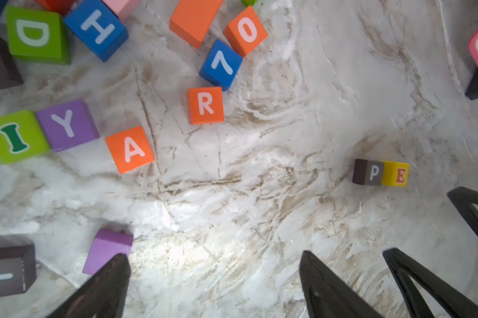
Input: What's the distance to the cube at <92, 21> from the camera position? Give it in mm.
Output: 138
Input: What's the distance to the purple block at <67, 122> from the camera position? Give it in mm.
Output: 140
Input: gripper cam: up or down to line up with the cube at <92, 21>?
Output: up
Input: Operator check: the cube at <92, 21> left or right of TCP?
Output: left
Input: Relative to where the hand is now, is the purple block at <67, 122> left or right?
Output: left
